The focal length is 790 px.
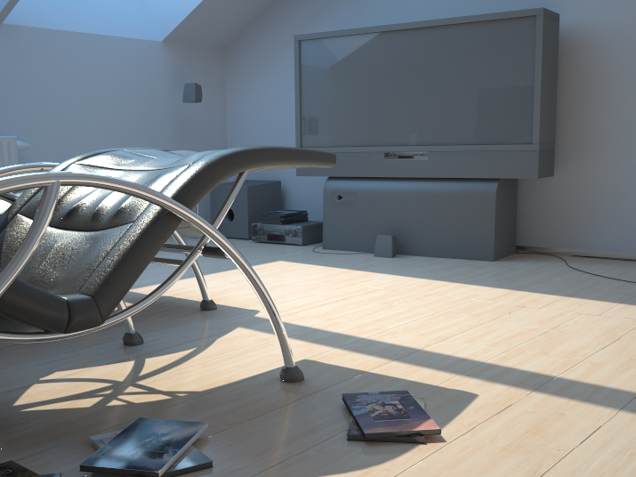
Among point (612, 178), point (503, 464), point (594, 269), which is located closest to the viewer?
point (503, 464)

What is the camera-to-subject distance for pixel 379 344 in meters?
2.84

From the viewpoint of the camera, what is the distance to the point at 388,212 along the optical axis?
513cm

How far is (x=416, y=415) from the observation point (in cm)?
202

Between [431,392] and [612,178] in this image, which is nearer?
[431,392]

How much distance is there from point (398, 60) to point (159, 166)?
3.00 metres

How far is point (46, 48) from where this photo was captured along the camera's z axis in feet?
17.2

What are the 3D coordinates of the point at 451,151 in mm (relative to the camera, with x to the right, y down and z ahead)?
(814, -528, 4885)

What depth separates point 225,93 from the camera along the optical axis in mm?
6597

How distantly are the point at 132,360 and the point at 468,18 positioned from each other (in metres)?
3.10

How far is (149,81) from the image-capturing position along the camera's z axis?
19.5 ft

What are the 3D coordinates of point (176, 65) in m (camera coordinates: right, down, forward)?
(-1.10, -1.34, 6.15)

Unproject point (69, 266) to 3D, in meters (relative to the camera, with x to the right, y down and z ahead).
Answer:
(-0.66, 0.07, 2.06)

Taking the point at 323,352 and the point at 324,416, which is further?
the point at 323,352

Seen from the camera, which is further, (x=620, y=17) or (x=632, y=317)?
(x=620, y=17)

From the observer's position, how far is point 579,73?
483 centimetres

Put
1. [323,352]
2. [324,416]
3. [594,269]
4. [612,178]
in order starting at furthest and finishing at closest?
1. [612,178]
2. [594,269]
3. [323,352]
4. [324,416]

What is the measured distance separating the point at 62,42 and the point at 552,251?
3516 millimetres

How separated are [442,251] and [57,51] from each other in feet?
9.47

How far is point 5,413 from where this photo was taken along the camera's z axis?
213 centimetres

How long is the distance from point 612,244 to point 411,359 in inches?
103

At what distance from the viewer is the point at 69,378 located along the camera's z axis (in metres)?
2.45

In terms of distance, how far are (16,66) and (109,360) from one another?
312 cm
